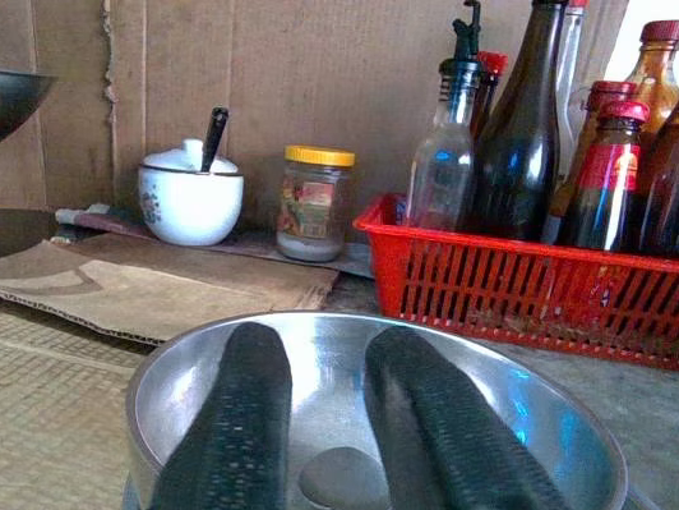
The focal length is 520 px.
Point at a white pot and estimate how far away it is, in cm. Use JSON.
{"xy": [190, 207], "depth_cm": 53.7}
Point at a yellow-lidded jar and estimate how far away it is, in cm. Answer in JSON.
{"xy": [315, 185], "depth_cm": 52.2}
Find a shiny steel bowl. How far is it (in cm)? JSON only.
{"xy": [568, 440], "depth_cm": 16.9}
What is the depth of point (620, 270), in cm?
35.1
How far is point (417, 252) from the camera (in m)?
0.381
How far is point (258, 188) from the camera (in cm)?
63.0
